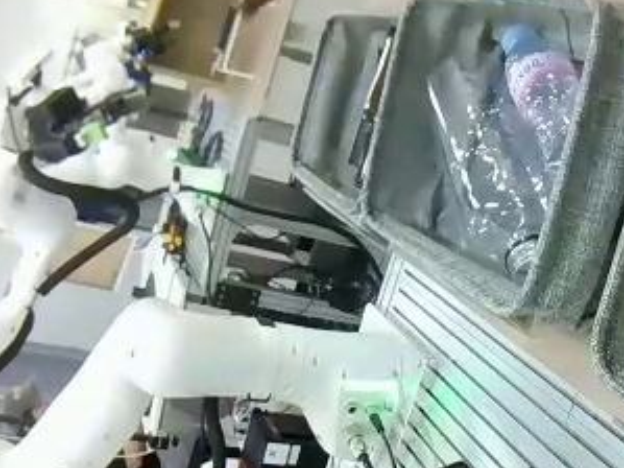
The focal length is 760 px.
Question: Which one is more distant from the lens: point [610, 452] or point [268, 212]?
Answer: point [268, 212]

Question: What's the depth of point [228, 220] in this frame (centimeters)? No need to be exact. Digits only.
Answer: 237

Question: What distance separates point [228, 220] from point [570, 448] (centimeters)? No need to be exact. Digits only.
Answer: 177

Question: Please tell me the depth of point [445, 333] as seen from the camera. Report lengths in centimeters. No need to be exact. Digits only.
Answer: 98

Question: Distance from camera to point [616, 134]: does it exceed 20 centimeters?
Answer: yes

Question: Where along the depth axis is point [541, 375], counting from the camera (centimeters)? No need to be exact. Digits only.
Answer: 77

